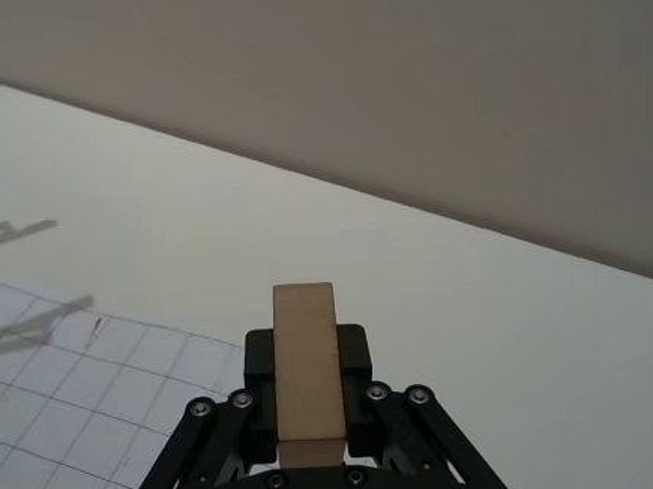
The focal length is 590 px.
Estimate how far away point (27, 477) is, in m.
0.271
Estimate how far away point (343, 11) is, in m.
0.376
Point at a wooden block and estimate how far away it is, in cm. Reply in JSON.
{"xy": [312, 434], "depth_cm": 14.3}
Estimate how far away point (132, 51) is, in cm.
46.3
